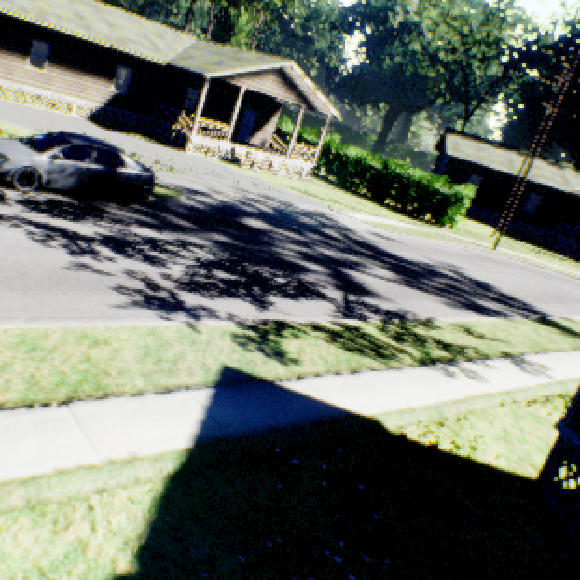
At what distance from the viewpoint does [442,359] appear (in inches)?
522

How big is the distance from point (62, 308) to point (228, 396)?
131 inches

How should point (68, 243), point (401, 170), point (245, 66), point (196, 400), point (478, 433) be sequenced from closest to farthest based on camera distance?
point (196, 400) → point (478, 433) → point (68, 243) → point (245, 66) → point (401, 170)

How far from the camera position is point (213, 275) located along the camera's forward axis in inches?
552

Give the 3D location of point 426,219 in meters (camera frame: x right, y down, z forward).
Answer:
(8.99, -4.78, 40.07)

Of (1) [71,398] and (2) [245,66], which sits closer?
(1) [71,398]

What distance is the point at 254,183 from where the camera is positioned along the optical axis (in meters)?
30.7

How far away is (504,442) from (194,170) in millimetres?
21624

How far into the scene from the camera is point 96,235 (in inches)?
548

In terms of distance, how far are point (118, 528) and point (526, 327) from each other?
51.9 feet

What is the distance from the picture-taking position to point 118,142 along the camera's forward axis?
29.5 meters

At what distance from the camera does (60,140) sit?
16088mm

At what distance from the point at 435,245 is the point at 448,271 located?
6.15 meters

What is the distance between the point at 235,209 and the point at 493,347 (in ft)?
35.8

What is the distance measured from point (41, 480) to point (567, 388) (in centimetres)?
1236

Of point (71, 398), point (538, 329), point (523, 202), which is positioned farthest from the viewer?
point (523, 202)

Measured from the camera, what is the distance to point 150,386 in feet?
26.6

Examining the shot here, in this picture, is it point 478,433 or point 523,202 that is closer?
point 478,433

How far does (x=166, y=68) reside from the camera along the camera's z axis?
3605 centimetres

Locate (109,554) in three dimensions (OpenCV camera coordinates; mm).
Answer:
(-1628, 2366, 5362)

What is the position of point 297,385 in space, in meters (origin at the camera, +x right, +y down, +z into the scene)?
(0.11, 1.51, 9.67)

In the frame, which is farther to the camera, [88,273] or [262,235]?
[262,235]

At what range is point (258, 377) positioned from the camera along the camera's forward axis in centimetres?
944
